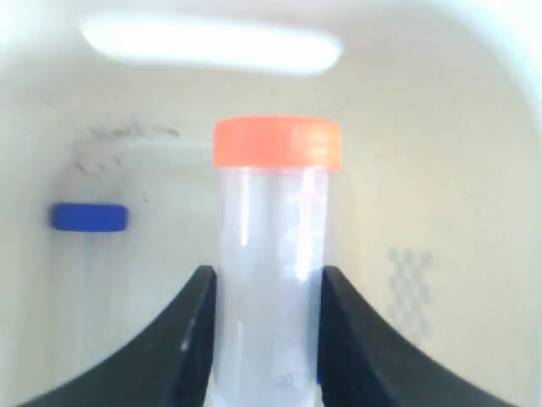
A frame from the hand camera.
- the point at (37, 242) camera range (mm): 199
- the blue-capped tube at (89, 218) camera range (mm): 194
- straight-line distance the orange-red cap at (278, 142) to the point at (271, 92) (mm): 77
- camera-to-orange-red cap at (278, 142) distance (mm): 87
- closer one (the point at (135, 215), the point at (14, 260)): point at (14, 260)
